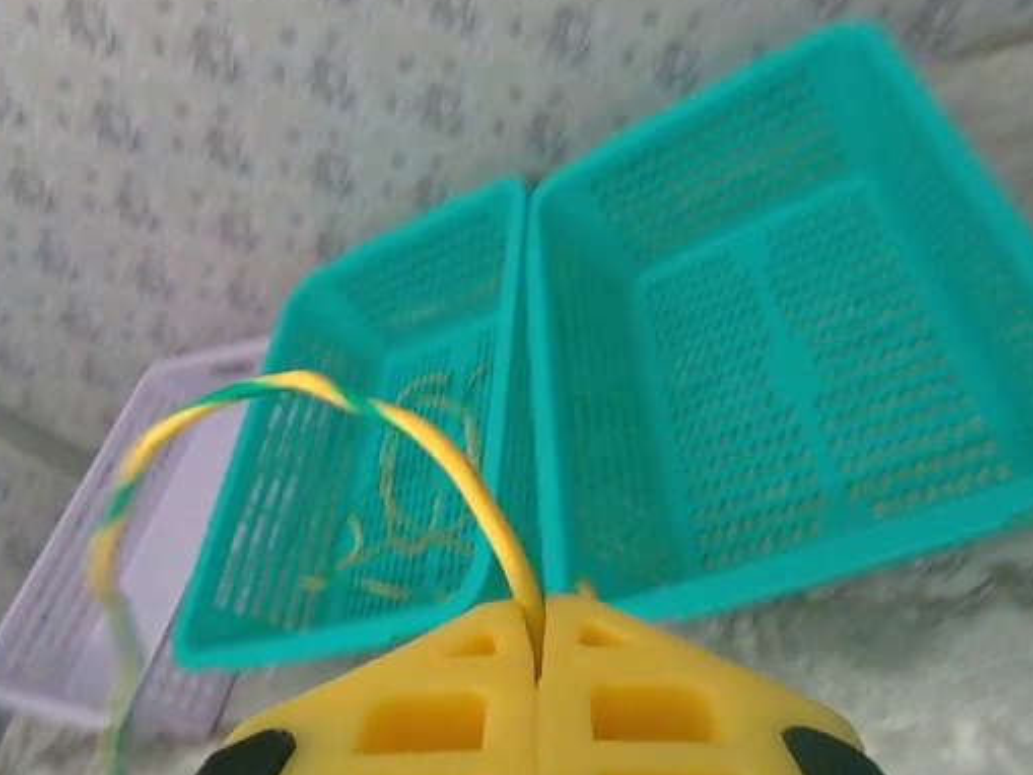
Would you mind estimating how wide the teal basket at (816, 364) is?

26.0 centimetres

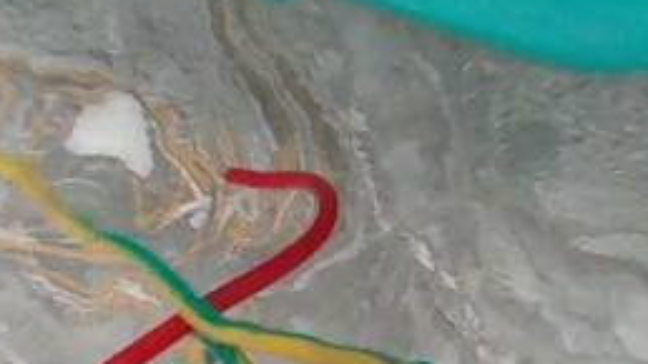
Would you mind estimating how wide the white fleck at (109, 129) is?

1.8 centimetres

